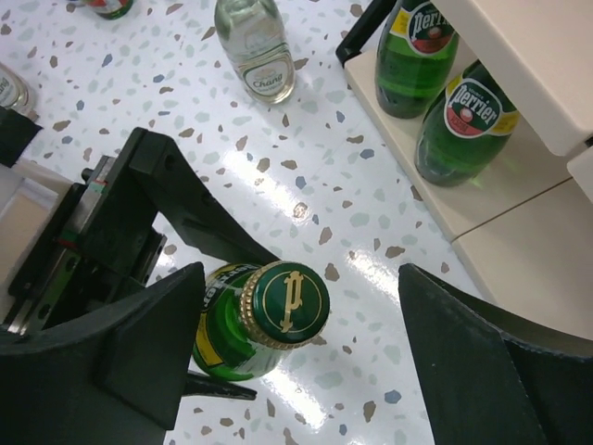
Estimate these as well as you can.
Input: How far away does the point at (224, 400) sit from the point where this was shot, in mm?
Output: 370
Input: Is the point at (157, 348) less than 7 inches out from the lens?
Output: Yes
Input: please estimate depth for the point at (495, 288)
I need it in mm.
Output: 333
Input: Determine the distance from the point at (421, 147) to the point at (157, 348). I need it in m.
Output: 0.290
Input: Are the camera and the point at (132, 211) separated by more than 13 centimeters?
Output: Yes
